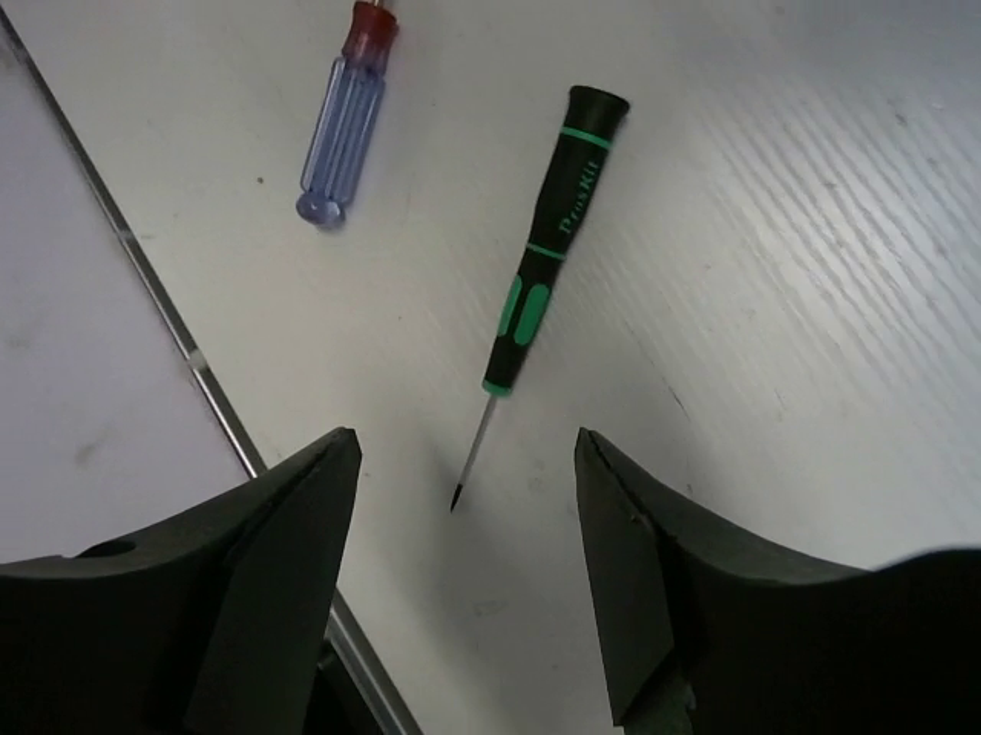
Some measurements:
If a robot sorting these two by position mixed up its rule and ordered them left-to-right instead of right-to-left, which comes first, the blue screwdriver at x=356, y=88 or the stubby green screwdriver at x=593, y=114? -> The blue screwdriver.
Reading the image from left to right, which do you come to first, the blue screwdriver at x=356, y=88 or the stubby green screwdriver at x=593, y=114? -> The blue screwdriver.
